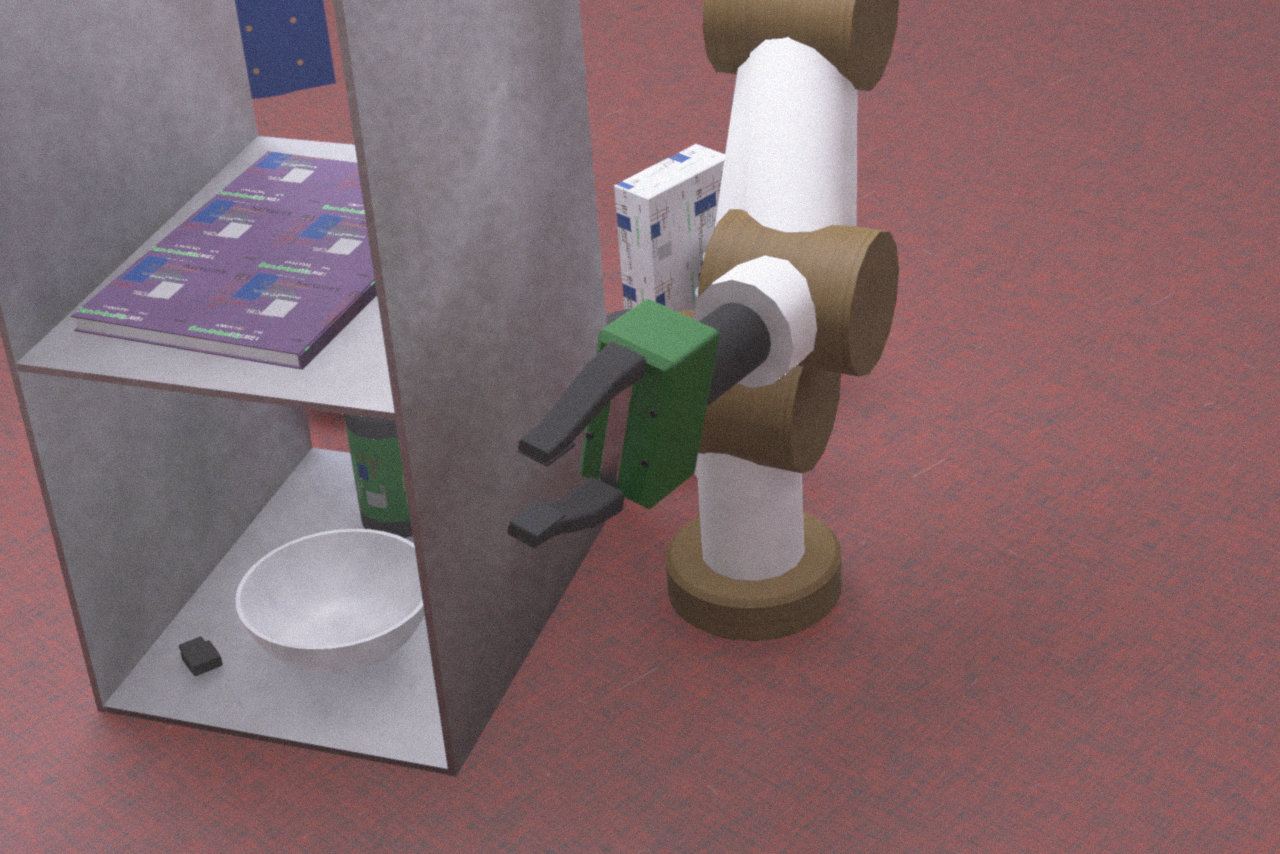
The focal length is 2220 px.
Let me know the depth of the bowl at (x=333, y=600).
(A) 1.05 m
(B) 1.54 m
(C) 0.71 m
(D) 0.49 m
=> (B)
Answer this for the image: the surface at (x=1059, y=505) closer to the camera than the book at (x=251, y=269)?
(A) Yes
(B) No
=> (B)
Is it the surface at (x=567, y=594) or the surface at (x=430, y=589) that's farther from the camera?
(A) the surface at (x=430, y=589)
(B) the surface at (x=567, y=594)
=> (B)
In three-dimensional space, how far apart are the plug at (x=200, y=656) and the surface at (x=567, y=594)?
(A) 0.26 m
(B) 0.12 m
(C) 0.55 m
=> (A)
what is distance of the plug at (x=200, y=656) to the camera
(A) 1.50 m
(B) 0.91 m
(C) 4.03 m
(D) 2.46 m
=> (A)
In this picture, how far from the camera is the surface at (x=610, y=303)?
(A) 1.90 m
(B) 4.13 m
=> (A)
